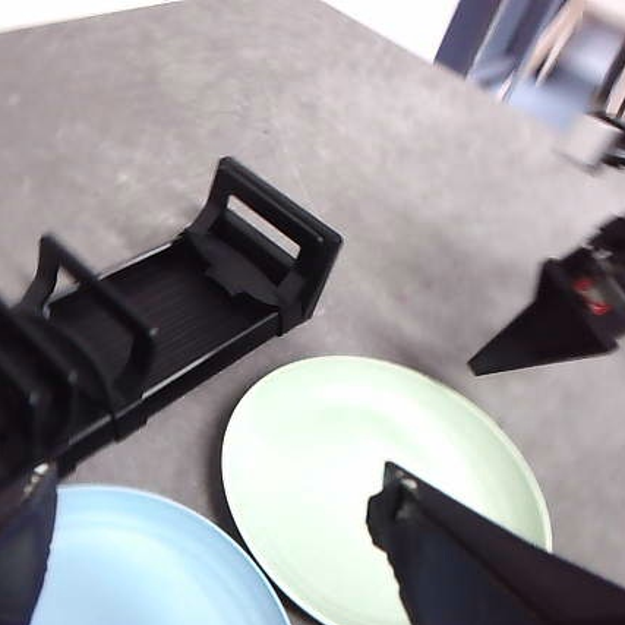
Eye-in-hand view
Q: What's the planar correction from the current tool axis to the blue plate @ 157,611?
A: 3.2 centimetres to the left, 17.2 centimetres down
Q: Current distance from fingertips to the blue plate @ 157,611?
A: Approximately 23.6 centimetres
